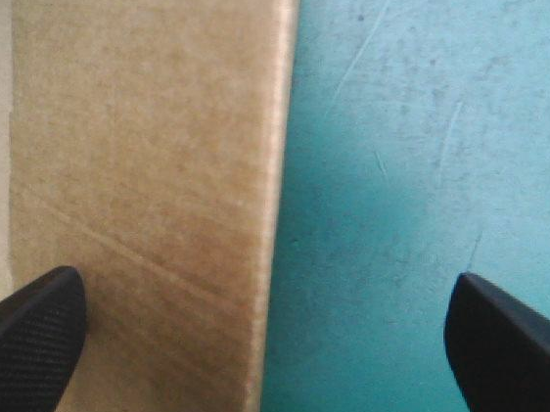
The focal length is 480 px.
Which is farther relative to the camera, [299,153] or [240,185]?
[299,153]

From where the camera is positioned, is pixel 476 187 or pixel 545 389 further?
pixel 476 187

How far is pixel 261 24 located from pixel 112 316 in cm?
8.1

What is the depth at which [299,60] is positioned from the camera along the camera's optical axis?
0.603ft

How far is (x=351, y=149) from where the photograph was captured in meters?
0.190

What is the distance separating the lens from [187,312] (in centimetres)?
10.2

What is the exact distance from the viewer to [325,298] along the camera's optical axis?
0.666 feet

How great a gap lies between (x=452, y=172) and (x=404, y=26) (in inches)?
2.29

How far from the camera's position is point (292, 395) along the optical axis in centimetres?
21.3

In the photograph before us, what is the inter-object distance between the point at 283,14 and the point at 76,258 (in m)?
0.089

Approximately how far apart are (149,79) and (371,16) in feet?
0.362

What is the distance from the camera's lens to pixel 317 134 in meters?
0.190

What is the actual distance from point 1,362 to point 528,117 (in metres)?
0.182

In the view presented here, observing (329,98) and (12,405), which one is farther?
(329,98)

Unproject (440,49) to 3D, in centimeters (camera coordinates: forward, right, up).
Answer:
(18.0, 6.2, 5.8)

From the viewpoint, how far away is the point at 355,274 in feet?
0.656

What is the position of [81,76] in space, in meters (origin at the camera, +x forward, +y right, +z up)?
(0.117, -0.048, 0.032)

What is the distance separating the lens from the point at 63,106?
12.6 centimetres

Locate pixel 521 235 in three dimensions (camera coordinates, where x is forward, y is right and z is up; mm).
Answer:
(191, 94, -11)

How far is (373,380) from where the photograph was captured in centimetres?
20.8

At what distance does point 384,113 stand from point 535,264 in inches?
3.26
